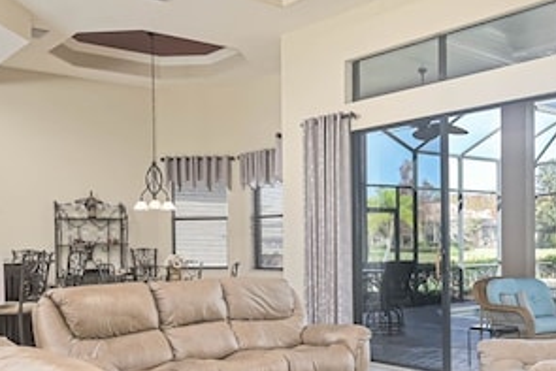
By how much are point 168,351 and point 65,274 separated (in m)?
5.25

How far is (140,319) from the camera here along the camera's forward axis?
4.31 m

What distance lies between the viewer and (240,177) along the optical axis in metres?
9.42

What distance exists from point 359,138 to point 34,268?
11.3ft

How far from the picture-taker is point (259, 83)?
933cm

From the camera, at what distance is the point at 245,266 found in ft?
30.5

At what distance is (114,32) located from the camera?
8.21 m

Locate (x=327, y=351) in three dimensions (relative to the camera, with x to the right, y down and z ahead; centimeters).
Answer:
(34, 116, 448)

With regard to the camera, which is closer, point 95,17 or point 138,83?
point 95,17

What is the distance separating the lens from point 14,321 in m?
5.43

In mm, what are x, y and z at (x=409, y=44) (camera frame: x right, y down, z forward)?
(1234, -1303, 6136)

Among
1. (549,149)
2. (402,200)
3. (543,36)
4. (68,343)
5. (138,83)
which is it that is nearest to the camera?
(68,343)

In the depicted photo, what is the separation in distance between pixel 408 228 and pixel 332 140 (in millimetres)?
1178

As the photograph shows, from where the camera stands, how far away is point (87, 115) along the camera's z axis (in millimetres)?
9616

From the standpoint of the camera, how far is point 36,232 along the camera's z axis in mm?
9018

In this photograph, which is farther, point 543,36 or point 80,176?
point 80,176

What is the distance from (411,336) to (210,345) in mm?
2545

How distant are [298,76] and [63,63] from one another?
334 cm

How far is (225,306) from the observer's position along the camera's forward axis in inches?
187

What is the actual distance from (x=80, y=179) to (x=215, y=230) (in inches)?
79.0

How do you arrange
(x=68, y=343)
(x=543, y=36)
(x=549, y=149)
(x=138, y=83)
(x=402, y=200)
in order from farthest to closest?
1. (x=138, y=83)
2. (x=549, y=149)
3. (x=402, y=200)
4. (x=543, y=36)
5. (x=68, y=343)

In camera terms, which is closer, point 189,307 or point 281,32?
point 189,307

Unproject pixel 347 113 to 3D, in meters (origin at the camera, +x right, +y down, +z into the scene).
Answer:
(0.70, -0.70, 6.56)
